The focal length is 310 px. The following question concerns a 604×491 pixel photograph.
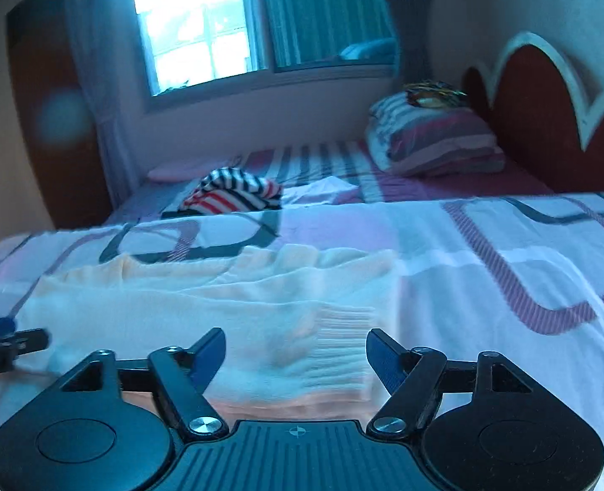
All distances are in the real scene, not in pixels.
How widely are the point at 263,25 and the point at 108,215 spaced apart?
5.409ft

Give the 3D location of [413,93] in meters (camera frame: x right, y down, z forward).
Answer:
(0.516, -0.707, 1.258)

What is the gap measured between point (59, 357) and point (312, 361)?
22.4 cm

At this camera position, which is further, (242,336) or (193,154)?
(193,154)

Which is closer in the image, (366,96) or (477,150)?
(477,150)

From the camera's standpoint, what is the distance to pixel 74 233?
0.442 meters

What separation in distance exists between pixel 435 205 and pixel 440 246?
0.096 m

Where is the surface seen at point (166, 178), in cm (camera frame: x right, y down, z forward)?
(-73.4, -37.1, 155.6)

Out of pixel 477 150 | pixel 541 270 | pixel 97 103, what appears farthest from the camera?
pixel 97 103

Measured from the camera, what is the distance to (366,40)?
1607mm

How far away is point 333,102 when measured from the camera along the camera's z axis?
1.646m

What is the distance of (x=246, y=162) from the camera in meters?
1.591

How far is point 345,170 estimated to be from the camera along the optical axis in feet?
4.271

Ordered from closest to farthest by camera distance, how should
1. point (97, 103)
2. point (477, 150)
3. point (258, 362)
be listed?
point (258, 362), point (477, 150), point (97, 103)

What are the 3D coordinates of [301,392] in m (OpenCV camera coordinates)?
(0.000, 0.086, 0.171)

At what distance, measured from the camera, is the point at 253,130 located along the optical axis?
172.9cm

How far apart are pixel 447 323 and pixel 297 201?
2.669 ft

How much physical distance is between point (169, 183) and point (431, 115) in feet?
4.248

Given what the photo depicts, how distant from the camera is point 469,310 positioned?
20.8 centimetres

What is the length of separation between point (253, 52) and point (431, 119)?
1.166 m

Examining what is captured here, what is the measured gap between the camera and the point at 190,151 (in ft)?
5.830

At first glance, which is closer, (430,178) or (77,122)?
(430,178)

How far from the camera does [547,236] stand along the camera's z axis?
0.893 ft
